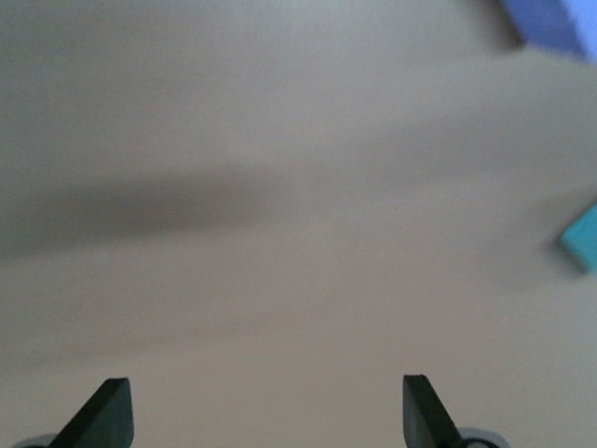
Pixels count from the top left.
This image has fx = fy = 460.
[request] How far does the camera sit from point column 56, row 62, in m? Roughly is fine.
[reply] 0.24
[request] What's the spatial distance between point column 169, row 124 and point column 143, row 410, in m? Roughly is fine.
[reply] 0.23
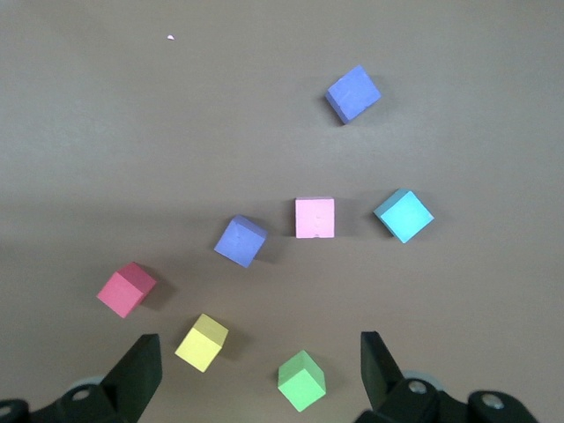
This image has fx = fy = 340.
[request] How far does the camera sit from point column 413, row 241, in m? Roughly is fine.
[reply] 0.59
[request] What's the spatial distance between point column 248, row 225 and point column 147, row 370, in m? Roughly is fine.
[reply] 0.44
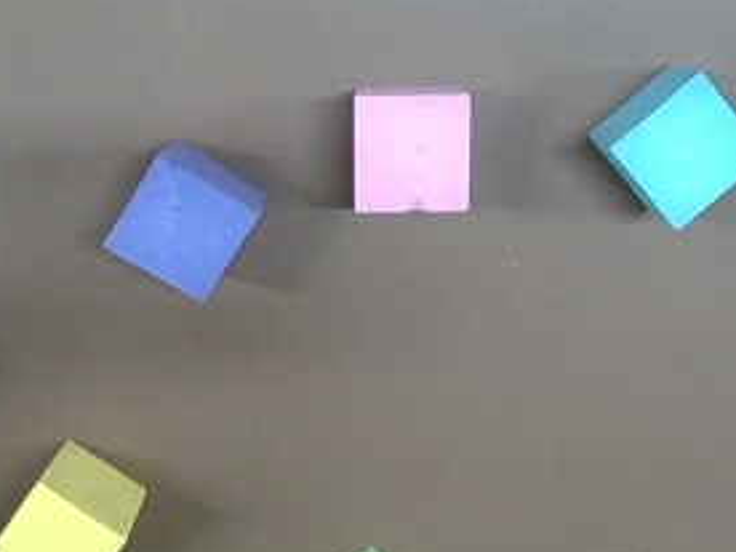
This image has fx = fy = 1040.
[request] How far does the camera sit from point column 100, row 393, in m? Roughly is fine.
[reply] 0.63
[request] What's the spatial distance between point column 516, row 278 and point column 244, row 209, in m? Roughly is fine.
[reply] 0.17
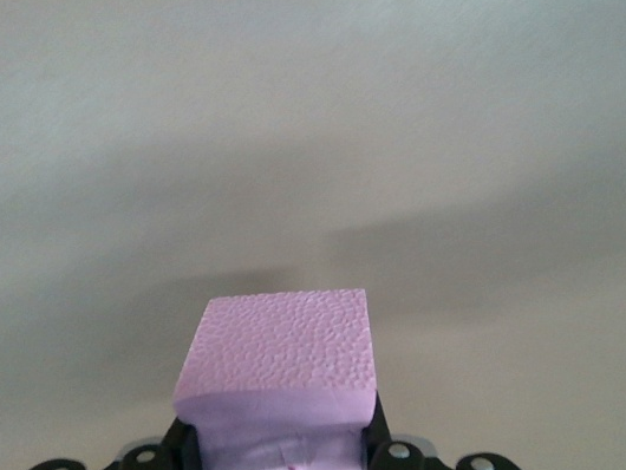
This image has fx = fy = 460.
[request] How far does the camera sit from point column 256, row 418, in m? Roughly is fine.
[reply] 0.12
[request] What's the spatial distance between point column 517, row 339 and point column 204, row 377, in m? Roughly is fine.
[reply] 0.21
